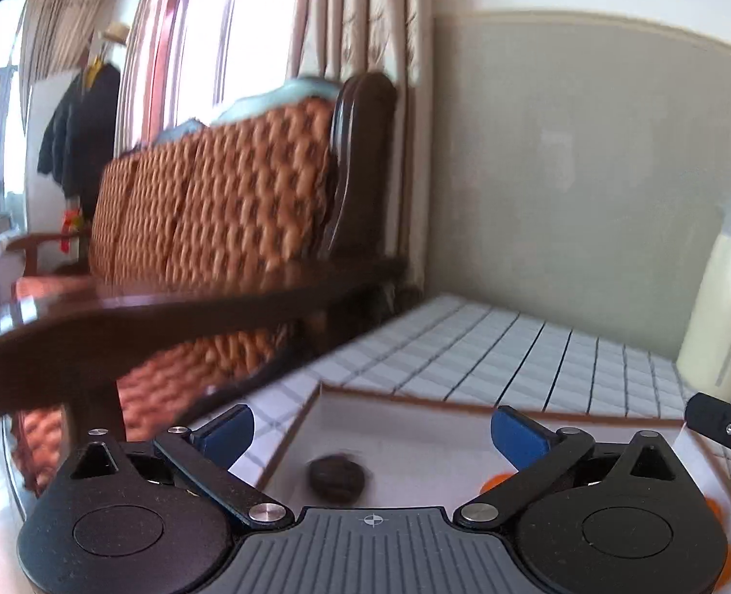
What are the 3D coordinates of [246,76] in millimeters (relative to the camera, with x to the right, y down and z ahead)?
(-417, -783, 1052)

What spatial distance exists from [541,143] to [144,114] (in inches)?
67.58

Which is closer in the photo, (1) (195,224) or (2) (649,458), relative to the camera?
(2) (649,458)

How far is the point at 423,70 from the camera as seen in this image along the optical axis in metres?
0.562

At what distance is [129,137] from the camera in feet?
4.392

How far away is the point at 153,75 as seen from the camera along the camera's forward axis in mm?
1322

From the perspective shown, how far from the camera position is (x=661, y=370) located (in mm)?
386

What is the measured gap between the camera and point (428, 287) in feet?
2.314

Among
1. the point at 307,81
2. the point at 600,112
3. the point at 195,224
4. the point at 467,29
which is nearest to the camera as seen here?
the point at 600,112

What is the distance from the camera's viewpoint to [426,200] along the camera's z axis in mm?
641

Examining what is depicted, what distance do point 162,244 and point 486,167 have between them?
0.806m

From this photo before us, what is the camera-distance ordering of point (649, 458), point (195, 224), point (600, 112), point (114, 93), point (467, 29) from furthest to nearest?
1. point (114, 93)
2. point (195, 224)
3. point (467, 29)
4. point (600, 112)
5. point (649, 458)

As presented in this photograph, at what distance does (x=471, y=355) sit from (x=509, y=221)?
0.932ft

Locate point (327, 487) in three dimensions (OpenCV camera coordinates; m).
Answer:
(-0.026, 0.126, 0.216)

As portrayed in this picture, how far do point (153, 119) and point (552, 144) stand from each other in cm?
176.6

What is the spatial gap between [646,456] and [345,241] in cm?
53.7

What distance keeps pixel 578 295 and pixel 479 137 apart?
1.064 feet

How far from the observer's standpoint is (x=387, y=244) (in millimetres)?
667

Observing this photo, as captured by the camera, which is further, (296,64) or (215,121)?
(215,121)

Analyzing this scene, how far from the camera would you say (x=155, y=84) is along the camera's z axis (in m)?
1.358

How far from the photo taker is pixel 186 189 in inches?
32.46

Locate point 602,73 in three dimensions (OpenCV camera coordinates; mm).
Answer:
(384, -380, 416)

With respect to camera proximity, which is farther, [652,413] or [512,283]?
[512,283]
